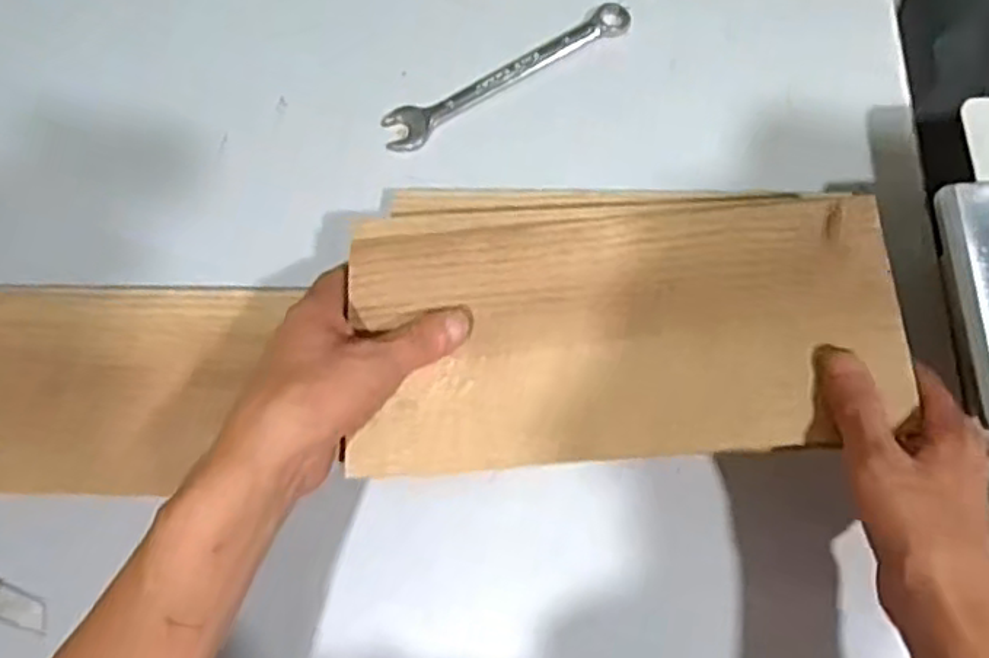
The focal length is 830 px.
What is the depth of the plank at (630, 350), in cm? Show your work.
Opposite edges: (354, 324), (902, 324)
Real size across the view: about 30.2 cm
Size in pixels = 902 - 354 = 548 px
Depth = focal length * real size / size in pixels = 830 * 30.2 / 548 = 45.7 cm
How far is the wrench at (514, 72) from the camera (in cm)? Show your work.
Opposite edges: (389, 141), (631, 19)
Real size across the view: about 19.6 cm
Size in pixels = sqrt((631 - 389)^2 + (141 - 19)^2) = 271 px
Depth = focal length * real size / size in pixels = 830 * 19.6 / 271 = 60.0 cm
